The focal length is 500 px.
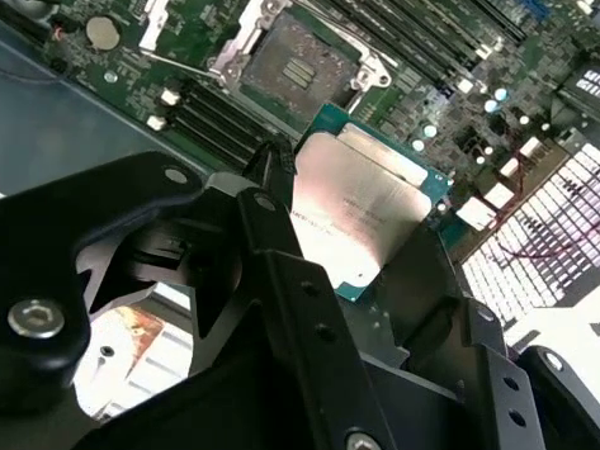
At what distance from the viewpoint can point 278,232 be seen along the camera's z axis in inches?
4.17

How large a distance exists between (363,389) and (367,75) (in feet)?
0.91

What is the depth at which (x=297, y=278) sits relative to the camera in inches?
3.57

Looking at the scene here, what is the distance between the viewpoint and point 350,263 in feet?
0.54

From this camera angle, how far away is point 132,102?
1.124 ft

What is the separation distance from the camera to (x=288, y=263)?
9.4cm

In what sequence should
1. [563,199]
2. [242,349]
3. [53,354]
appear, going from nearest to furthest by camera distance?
[53,354]
[242,349]
[563,199]

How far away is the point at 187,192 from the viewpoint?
0.11 meters

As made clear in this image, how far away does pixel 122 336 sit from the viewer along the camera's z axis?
0.45 metres

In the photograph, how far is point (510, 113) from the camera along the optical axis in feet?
1.09

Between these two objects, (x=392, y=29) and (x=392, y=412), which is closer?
(x=392, y=412)

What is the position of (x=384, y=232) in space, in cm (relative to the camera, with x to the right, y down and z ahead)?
(2.7, 0.2, 15.8)

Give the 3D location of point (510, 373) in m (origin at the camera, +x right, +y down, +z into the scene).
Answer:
(0.041, 0.029, 0.097)

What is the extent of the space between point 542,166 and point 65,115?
0.30 metres

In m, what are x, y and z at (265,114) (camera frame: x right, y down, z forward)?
(-0.023, -0.074, 0.340)

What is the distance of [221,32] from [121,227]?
0.26 meters

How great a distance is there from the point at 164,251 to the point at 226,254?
0.043ft

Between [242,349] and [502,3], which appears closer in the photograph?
[242,349]

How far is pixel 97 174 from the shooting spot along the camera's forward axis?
9.8 cm

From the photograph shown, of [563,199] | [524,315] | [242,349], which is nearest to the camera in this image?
[242,349]

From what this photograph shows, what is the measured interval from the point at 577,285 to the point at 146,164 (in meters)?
0.21

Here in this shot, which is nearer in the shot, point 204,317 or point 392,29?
point 204,317

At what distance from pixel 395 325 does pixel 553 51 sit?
0.26 metres
